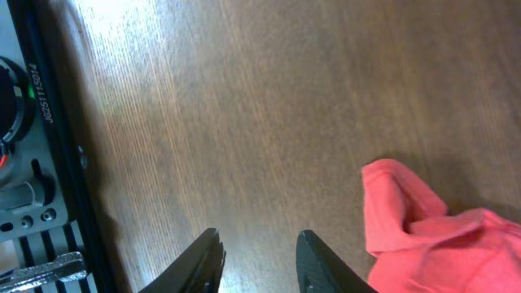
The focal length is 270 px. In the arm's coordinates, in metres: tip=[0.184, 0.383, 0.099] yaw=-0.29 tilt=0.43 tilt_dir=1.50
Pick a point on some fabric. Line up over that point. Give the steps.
Fabric: at (442, 252)
Where the gripper would land: (272, 190)
Gap right in the image ~ 0.112 m
Gap up in the image ~ -0.034 m
Image right, in the arm's axes = (cos(yaw), sin(yaw)) = (cos(-0.29), sin(-0.29)) = (0.958, -0.286)
Image up, in the arm's axes = (-sin(yaw), cos(yaw)) = (0.286, 0.958)
Move = gap right * image right + gap up * image up = 0.112 * (0.958, -0.286) + (-0.034) * (0.286, 0.958) = (0.098, -0.065) m
Target = tip + move = (0.184, 0.383) + (0.098, -0.065) = (0.282, 0.318) m
Distance to move = sqrt(0.098**2 + (-0.065)**2) = 0.118 m
Lined up before the move (within 0.02 m)? 0.118 >= 0.02, so no
